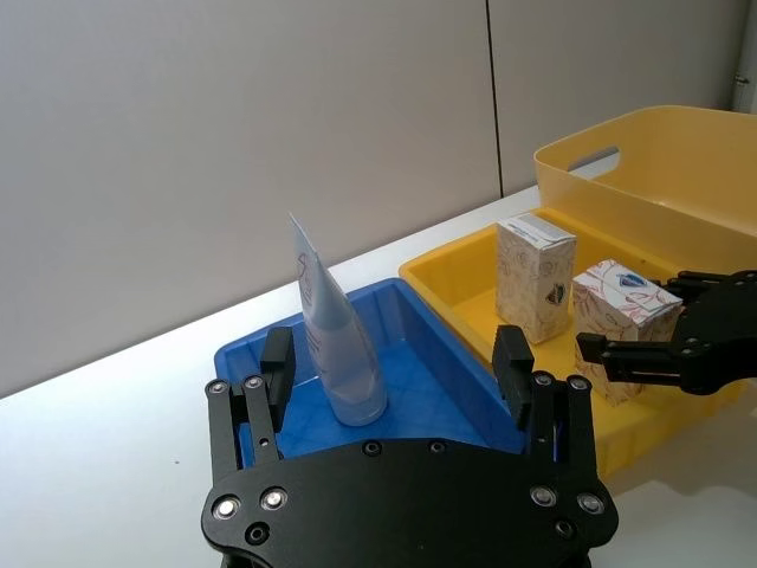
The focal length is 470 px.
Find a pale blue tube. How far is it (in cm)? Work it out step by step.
Position in the image: (334, 344)
Endpoints: (306, 330), (354, 310)
Size in the image = sqrt((354 - 306)^2 + (330 - 310)^2) = 52 px
Real size ≈ 3.8 cm
Distance = focal length * real size / size in the image = 470 * 3.8 / 52 = 34.3 cm
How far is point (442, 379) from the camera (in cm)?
38.3
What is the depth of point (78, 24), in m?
0.38
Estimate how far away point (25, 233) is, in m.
0.43
